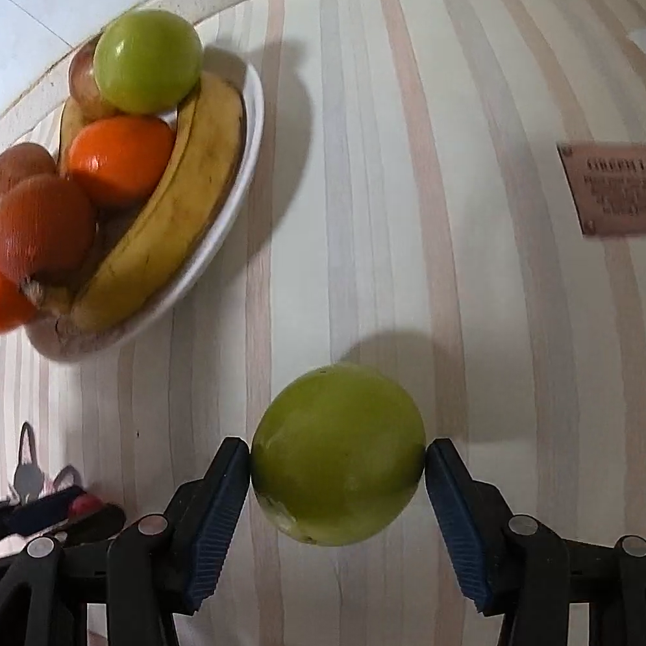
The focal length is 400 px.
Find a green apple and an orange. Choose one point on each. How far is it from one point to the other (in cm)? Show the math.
Green apple: at (340, 441), depth ≈ 10.0 cm
Orange: at (117, 156), depth ≈ 15.5 cm
Offset in the image plane ≈ 15.4 cm
Depth offset = 15.5 - 10.0 = 5.5 cm
Total distance = sqrt(offset in the image plane^2 + depth offset^2) = sqrt(15.4^2 + 5.5^2) = 16.4 cm
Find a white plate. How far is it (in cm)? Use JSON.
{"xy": [59, 344], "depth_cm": 18.8}
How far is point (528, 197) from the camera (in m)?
0.149
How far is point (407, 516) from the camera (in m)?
0.146
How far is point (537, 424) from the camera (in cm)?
13.6
